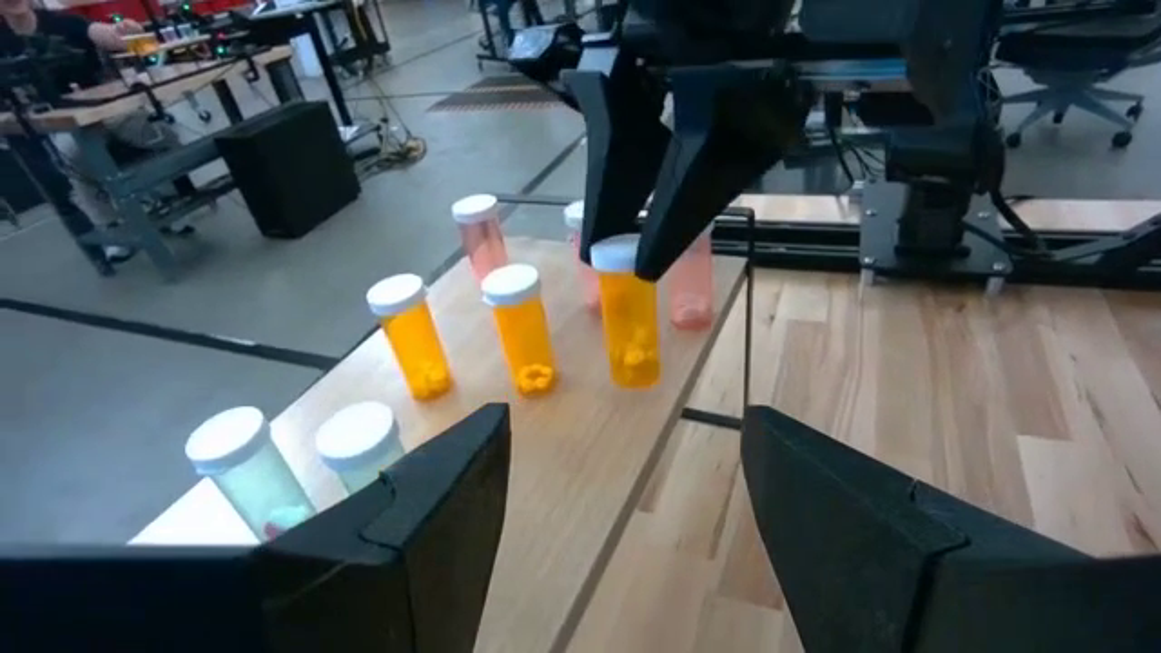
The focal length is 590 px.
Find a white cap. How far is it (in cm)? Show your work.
Position in the image: (231, 436)
Opposite edges: (214, 416), (240, 463)
Apparent size = sqrt((240 - 214)^2 + (463 - 416)^2) = 54 px
True size ≈ 2.0 cm
Distance = focal length * true size / apparent size = 590 * 2.0 / 54 = 21.9 cm
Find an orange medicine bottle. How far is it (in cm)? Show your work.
Position in the image: (396, 296)
Opposite edges: (388, 277), (443, 392)
Apparent size = sqrt((443 - 388)^2 + (392 - 277)^2) = 127 px
True size ≈ 6.4 cm
Distance = focal length * true size / apparent size = 590 * 6.4 / 127 = 29.7 cm
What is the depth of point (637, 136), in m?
0.24
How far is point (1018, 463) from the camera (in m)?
0.38
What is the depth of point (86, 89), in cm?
280.1
